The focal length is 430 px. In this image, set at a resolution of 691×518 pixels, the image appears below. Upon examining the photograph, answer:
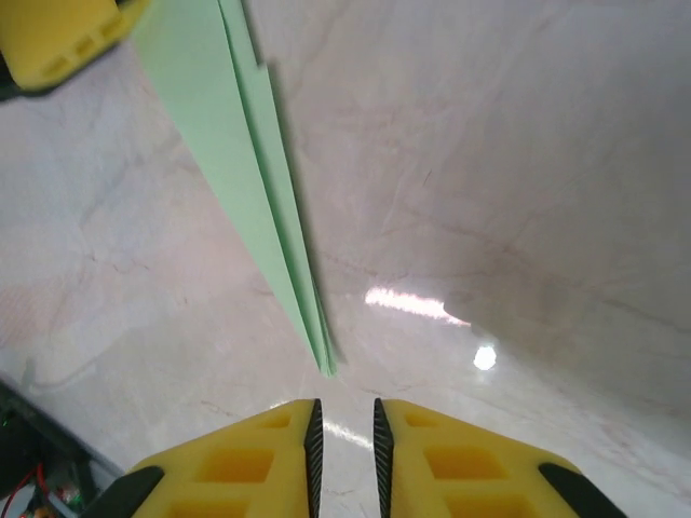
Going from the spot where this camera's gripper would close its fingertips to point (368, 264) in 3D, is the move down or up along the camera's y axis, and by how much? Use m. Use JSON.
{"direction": "up", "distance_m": 0.034}

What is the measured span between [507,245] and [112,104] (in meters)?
0.164

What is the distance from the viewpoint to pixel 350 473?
0.498 ft

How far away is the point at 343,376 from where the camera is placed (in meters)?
0.140

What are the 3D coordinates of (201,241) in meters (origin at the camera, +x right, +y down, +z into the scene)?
(-0.054, -0.007, 0.164)

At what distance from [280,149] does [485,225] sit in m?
0.065

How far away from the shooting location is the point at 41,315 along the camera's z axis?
0.291 metres

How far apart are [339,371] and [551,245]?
0.256ft

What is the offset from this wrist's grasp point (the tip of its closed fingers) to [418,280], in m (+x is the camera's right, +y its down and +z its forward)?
(0.020, -0.030, 0.022)

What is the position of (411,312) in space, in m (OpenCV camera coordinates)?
(0.020, 0.014, 0.118)

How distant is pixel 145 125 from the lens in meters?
0.165

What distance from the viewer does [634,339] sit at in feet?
0.291

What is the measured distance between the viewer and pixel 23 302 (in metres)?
0.305

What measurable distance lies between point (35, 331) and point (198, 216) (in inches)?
9.28

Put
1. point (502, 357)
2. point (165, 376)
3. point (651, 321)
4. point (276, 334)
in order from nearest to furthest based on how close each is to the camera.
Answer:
point (651, 321), point (502, 357), point (276, 334), point (165, 376)

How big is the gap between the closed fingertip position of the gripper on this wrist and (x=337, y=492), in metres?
0.084

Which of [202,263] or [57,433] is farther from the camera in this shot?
[57,433]

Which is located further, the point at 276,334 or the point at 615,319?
the point at 276,334

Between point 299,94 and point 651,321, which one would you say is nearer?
point 651,321

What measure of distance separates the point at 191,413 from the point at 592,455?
172mm

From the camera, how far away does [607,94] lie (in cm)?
8.0

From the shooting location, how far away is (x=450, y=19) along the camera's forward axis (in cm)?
9.2

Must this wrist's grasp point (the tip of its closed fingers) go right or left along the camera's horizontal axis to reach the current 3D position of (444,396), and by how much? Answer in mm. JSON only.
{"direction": "right", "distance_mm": 28}

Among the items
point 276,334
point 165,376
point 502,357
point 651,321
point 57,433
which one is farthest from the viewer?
point 57,433

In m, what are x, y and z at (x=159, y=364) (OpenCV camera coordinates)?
(-0.091, 0.052, 0.212)

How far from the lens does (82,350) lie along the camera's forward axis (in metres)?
0.264
